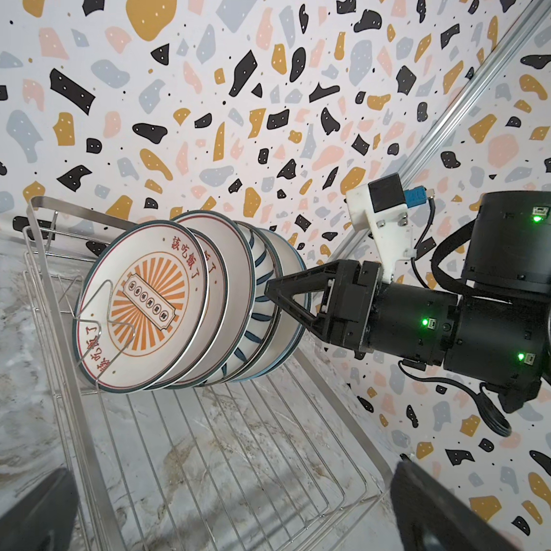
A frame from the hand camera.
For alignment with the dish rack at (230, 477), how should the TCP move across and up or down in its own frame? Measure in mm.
It's 3 mm to the left and 253 mm down in the gripper's frame.
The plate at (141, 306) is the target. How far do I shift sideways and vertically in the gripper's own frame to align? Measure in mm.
In gripper coordinates, pointing the fingers straight at the plate at (141, 306) calls for a shift of 101 mm to the left and 77 mm down.
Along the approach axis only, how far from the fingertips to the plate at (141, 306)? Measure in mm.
Still 249 mm.
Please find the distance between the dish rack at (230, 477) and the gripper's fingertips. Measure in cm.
Approximately 31.2 cm.
